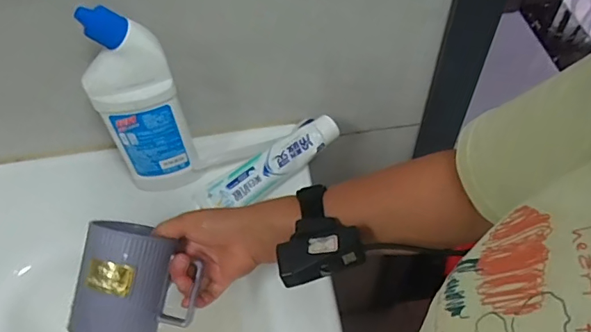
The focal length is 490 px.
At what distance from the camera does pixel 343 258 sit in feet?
1.29

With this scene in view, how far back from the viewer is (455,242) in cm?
41.2

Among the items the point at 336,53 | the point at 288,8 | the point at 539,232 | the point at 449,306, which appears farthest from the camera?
the point at 336,53

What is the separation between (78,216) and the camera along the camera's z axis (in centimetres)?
60.4

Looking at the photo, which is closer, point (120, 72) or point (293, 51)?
point (120, 72)

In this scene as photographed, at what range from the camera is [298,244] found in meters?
0.41

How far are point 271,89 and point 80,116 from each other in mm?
238

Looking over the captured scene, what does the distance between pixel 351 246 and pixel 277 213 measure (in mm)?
85

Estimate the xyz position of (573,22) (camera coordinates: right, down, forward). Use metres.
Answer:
(1.061, -0.548, 1.860)

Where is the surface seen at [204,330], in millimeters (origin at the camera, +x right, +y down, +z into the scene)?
(-113, 203, 607)

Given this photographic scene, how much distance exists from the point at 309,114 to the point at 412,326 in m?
0.84

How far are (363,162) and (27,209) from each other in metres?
0.46

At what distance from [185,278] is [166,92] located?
0.606 feet

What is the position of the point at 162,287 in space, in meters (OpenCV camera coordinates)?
(-0.127, 0.116, 0.470)

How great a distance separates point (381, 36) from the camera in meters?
0.58

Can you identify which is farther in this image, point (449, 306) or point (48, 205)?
point (48, 205)

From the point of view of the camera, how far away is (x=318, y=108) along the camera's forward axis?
0.67 meters

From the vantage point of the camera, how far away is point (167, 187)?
61.4cm

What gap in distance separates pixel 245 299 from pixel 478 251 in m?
0.37

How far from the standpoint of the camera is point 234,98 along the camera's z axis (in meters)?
0.66

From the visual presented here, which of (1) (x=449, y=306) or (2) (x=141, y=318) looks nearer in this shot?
(1) (x=449, y=306)

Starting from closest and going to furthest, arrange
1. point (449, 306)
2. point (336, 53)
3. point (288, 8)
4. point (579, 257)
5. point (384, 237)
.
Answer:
point (579, 257) → point (449, 306) → point (384, 237) → point (288, 8) → point (336, 53)

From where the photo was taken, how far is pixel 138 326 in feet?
1.51
